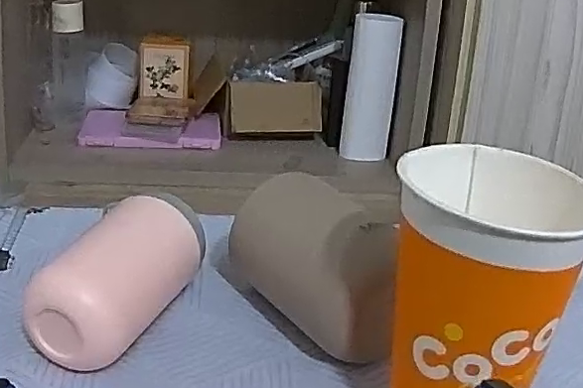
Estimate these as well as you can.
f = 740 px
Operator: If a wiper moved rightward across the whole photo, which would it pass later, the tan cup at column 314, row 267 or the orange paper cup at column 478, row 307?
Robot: the orange paper cup
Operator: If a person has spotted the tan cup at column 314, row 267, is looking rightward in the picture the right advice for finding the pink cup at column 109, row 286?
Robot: no
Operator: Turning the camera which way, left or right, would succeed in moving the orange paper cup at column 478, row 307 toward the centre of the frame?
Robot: right
